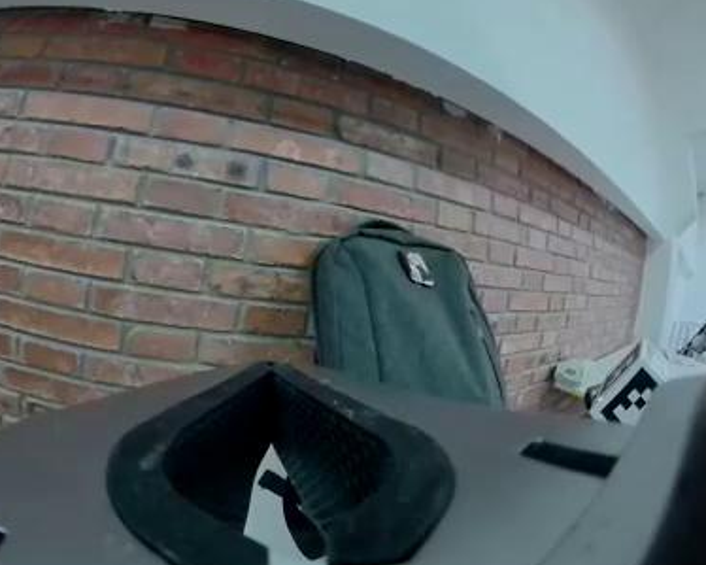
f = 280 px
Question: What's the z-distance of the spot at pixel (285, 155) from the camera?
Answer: 0.422 m

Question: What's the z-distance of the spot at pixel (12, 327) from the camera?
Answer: 0.246 m

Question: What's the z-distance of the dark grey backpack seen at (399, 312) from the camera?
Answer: 0.365 m

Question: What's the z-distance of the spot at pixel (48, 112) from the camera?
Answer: 0.215 m

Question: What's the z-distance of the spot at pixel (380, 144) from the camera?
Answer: 0.504 m

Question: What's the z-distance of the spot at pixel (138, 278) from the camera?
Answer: 0.342 m

